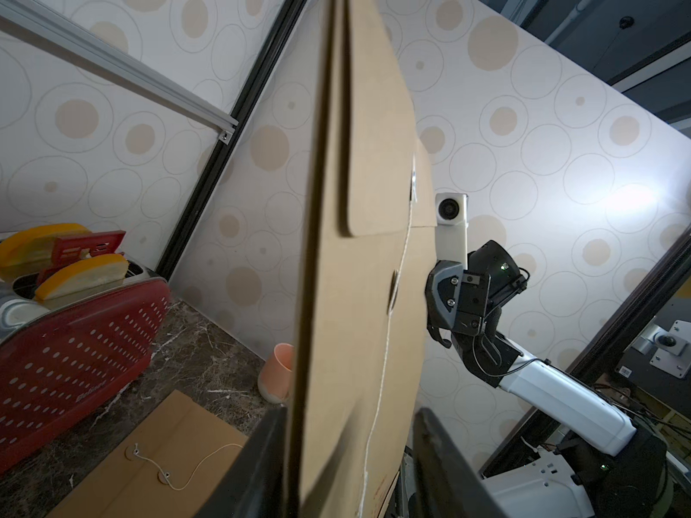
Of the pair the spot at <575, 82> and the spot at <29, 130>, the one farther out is the spot at <575, 82>.
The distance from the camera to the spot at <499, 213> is 0.686 m.
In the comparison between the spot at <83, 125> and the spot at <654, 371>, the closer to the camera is the spot at <83, 125>.
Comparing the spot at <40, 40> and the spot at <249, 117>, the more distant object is the spot at <249, 117>.
